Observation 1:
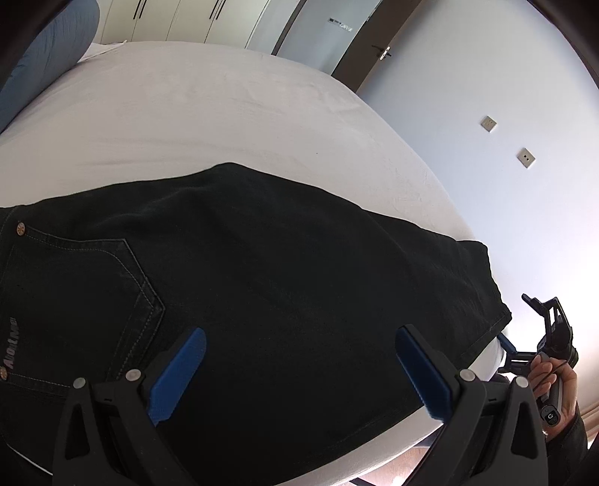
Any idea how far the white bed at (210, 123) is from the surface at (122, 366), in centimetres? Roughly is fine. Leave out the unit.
29
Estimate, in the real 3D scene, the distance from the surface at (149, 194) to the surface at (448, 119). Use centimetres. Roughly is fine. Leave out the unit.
176
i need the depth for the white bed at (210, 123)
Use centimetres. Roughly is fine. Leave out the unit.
25
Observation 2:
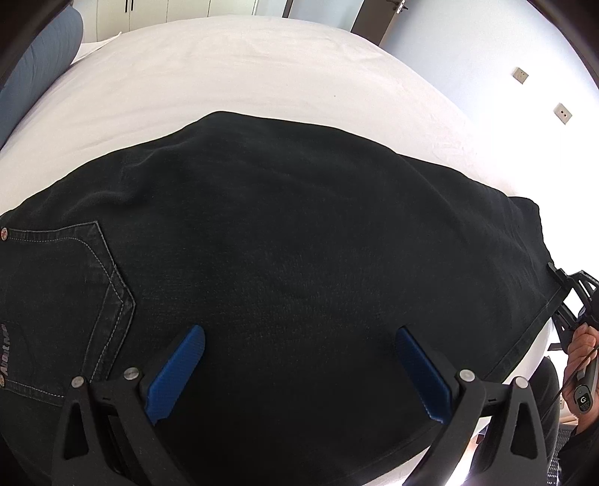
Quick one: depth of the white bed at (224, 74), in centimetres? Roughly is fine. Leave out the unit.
20
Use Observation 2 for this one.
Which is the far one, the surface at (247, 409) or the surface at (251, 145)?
surface at (251, 145)
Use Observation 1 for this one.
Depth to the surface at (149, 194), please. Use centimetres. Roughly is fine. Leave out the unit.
16
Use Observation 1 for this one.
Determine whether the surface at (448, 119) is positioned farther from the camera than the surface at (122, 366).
yes
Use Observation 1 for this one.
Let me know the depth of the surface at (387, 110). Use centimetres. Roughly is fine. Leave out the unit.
160
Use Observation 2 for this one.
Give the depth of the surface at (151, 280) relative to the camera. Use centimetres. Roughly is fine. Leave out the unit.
11
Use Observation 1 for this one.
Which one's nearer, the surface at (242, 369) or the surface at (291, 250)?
surface at (242, 369)
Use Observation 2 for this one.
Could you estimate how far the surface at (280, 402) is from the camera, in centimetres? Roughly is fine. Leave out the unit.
10
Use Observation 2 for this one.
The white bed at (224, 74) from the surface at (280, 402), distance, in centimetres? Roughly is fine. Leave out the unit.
32
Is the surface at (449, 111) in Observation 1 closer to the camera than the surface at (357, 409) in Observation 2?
no
